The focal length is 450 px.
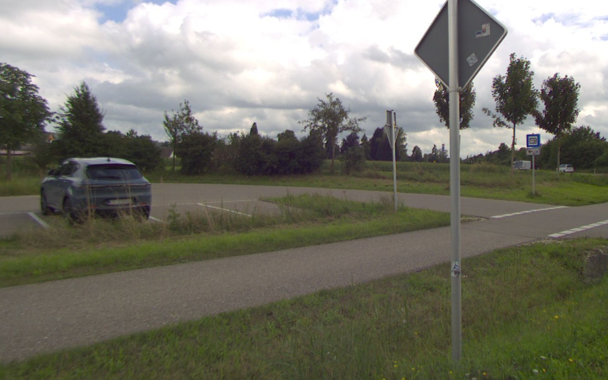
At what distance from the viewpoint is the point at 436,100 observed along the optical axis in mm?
27982

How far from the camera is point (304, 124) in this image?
29.8 m

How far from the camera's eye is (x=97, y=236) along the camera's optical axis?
9.92 metres

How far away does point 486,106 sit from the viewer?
79.8ft

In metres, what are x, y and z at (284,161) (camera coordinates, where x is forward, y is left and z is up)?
(30.80, 1.26, 1.88)

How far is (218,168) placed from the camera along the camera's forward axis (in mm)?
31734

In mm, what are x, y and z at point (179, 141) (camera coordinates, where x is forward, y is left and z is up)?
(30460, 8102, 3072)

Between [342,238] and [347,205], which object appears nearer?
[342,238]

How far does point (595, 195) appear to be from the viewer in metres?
21.2

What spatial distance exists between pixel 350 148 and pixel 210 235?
20.7m

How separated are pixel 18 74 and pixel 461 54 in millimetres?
22664

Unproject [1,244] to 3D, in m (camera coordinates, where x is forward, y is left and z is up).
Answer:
(8.95, 5.54, -0.94)

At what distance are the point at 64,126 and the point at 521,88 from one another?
2904 cm

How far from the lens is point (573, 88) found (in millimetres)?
27779

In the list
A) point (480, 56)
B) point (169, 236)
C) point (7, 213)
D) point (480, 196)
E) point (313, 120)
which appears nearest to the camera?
point (480, 56)

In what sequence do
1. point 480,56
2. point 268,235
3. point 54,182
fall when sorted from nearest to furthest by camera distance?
point 480,56, point 268,235, point 54,182

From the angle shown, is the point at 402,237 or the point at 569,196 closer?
the point at 402,237

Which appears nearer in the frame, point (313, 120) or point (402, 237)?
point (402, 237)

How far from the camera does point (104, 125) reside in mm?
33754

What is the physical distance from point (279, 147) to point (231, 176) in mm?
3680

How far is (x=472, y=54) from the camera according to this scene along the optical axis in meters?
3.38

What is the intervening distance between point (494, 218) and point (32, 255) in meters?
11.2

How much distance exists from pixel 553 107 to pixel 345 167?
1412 centimetres
